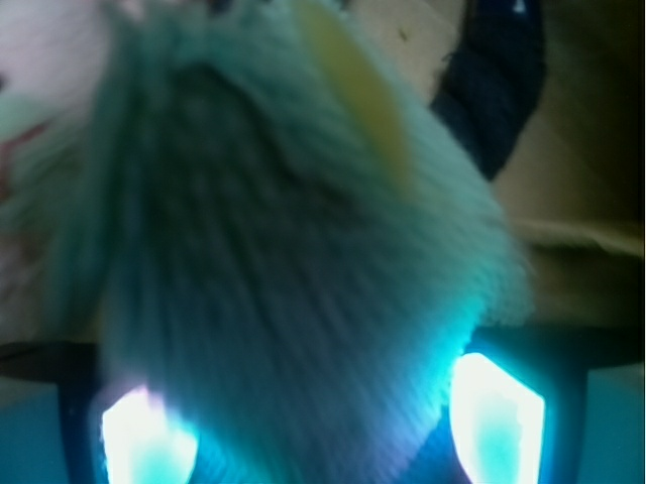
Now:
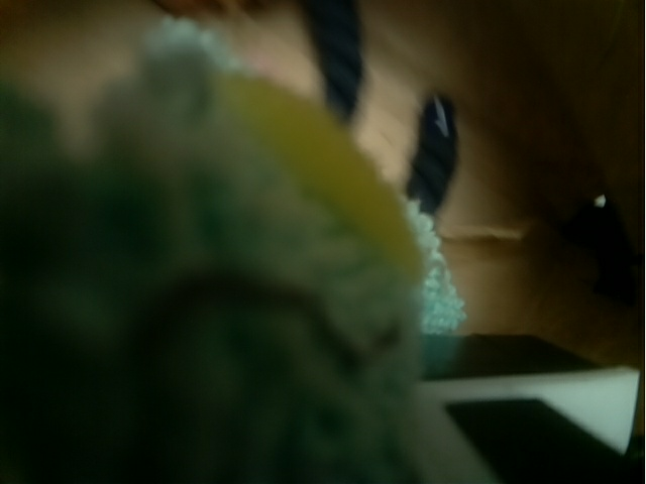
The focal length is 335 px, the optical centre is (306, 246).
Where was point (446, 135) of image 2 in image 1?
[529, 27]
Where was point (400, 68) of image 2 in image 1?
out of view
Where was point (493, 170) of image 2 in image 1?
[597, 123]
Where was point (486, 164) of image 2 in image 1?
[587, 110]
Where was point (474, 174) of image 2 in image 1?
[565, 125]
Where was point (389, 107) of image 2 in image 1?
out of view
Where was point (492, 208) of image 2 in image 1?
[585, 194]
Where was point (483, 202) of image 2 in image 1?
[573, 180]
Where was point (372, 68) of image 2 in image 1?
out of view
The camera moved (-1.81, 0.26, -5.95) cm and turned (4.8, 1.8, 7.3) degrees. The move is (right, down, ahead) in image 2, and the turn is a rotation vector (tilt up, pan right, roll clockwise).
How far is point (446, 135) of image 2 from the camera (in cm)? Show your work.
Match in image 1: (529, 27)
Lens distortion: too large to triangulate
Estimated depth ≈ 11.4 cm
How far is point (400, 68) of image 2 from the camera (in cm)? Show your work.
Match in image 1: out of view, so can't triangulate
Estimated depth ≈ 11.9 cm
